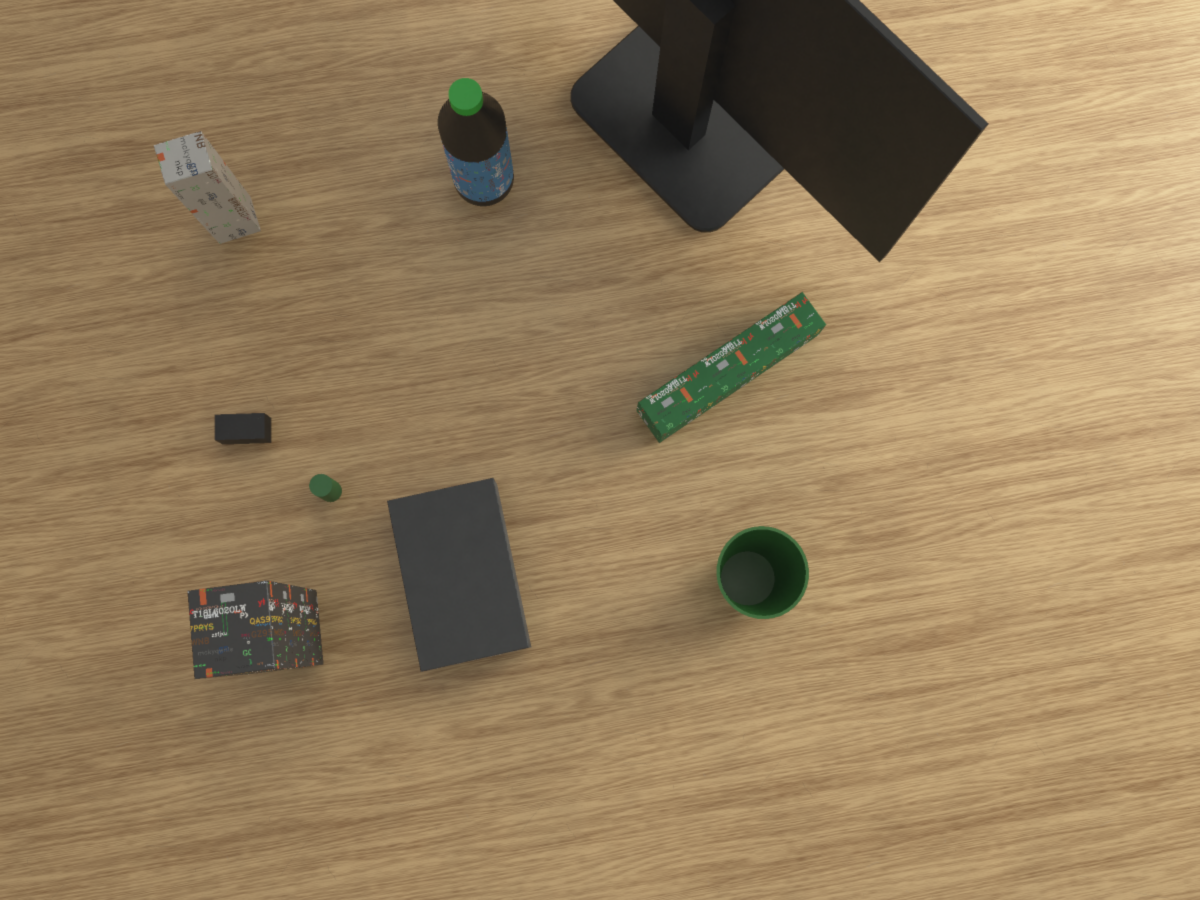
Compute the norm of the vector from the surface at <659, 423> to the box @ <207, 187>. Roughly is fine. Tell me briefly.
The surface at <659, 423> and the box @ <207, 187> are 0.5 m apart.

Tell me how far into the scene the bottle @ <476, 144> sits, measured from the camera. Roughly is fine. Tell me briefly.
The camera is separated from the bottle @ <476, 144> by 1.2 m.

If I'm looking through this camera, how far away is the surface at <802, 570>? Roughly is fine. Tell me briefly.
The distance between the lens and the surface at <802, 570> is 1.2 m.

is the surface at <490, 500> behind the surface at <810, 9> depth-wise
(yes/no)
yes

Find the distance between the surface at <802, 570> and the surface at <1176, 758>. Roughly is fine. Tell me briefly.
distance from the surface at <802, 570> to the surface at <1176, 758> is roughly 0.4 m

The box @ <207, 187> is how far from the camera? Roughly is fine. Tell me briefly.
The box @ <207, 187> sits 1.2 m from the camera.

